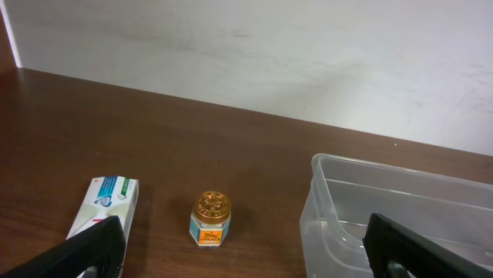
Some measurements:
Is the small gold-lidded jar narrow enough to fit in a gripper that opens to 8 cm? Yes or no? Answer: Yes.
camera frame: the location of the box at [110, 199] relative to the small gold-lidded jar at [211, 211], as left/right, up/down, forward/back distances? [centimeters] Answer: left: 11.1, up: 0.9 and forward: 1.3
